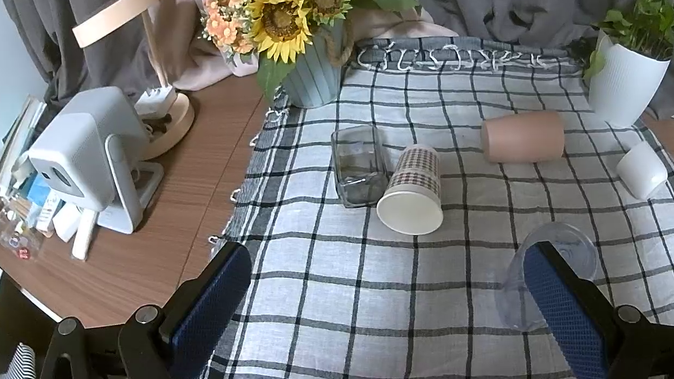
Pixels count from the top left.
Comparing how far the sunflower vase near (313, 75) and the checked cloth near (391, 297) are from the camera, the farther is the sunflower vase.
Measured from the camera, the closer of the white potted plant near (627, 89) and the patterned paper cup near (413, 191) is the patterned paper cup.
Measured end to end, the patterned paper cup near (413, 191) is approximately 0.105 m.
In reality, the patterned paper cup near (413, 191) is 0.063 m wide.
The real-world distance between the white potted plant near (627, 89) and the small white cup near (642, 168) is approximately 0.155 m.
